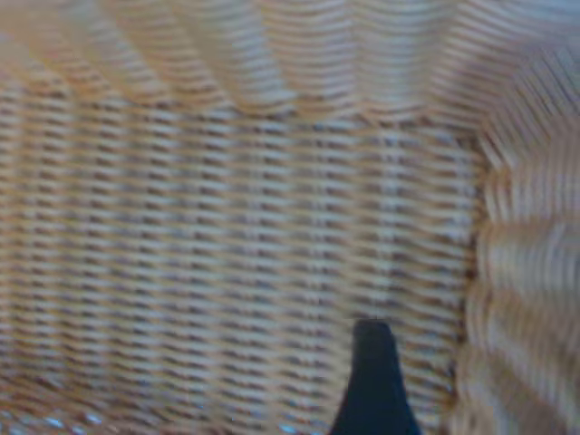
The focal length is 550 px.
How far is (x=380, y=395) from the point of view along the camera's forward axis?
0.092 m

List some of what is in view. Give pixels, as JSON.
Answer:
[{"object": "basket", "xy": [227, 227]}]
